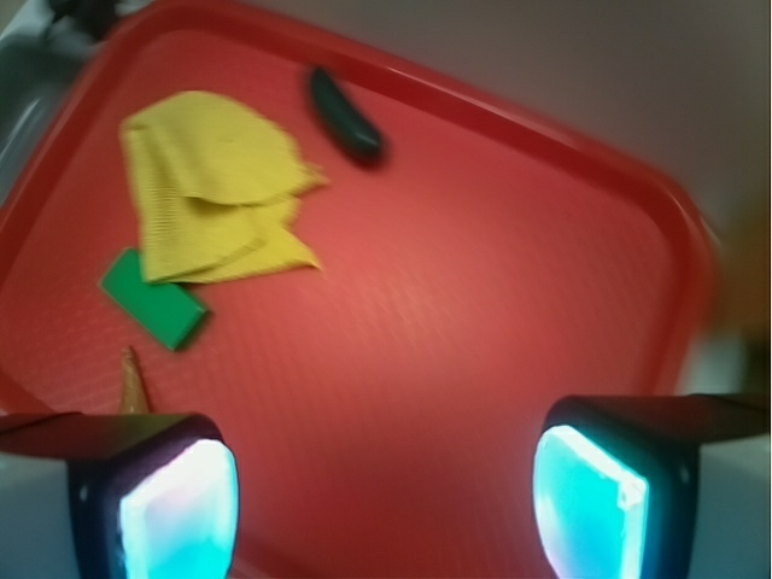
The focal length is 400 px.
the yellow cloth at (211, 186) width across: 11 centimetres
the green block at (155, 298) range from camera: 22 centimetres
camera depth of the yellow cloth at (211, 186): 23 centimetres
